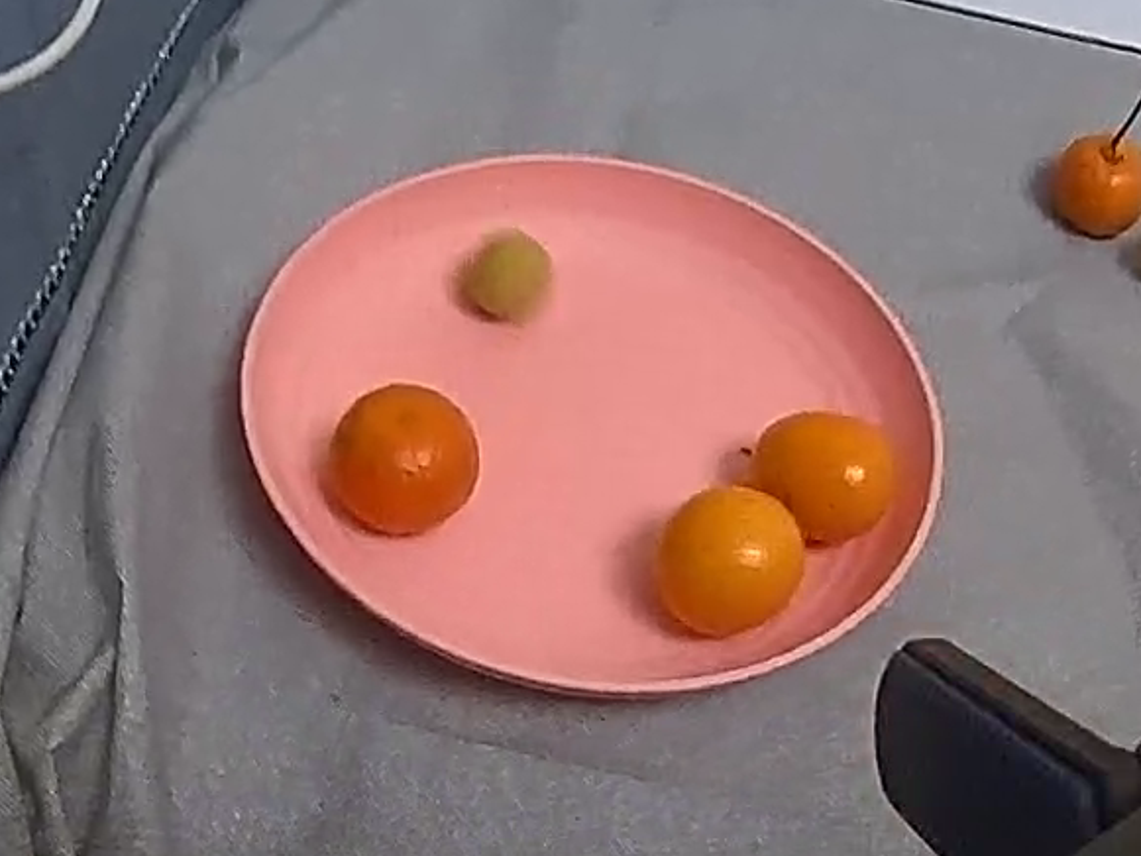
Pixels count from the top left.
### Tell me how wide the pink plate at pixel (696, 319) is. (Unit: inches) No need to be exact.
Approximately 8 inches

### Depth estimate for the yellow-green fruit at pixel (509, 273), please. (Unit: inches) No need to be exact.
Approximately 18 inches

